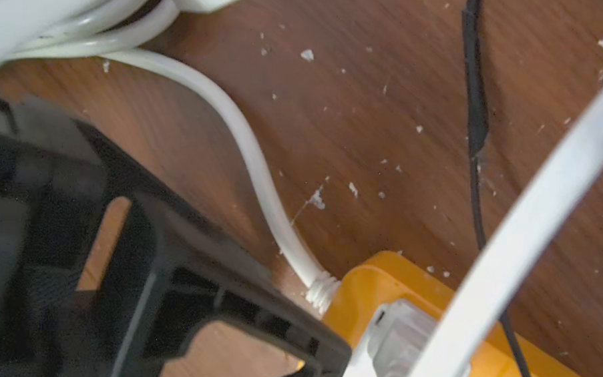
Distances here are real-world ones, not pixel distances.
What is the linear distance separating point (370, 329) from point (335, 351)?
1.3 cm

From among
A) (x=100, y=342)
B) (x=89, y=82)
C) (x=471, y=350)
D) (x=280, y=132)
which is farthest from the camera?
(x=89, y=82)

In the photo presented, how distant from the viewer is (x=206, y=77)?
19.2cm

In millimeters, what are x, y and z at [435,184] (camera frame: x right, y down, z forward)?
(50, -1, 160)

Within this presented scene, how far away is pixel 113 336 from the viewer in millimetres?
84

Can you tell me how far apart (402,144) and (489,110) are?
0.033 meters

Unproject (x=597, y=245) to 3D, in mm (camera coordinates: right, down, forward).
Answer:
(101, 18, 138)

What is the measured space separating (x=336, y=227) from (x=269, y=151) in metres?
0.040

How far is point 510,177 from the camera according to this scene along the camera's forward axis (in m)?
0.150

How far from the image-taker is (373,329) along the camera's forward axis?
13.3 cm

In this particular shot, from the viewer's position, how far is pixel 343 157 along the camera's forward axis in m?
0.174

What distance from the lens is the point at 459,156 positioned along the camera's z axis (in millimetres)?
157

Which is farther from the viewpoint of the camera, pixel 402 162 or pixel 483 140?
pixel 402 162

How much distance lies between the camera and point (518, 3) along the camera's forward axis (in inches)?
5.90

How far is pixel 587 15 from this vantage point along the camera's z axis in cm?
14.1

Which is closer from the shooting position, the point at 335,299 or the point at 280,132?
the point at 335,299

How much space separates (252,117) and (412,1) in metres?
0.075

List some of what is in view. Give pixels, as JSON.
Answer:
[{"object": "white plug", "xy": [399, 358]}]
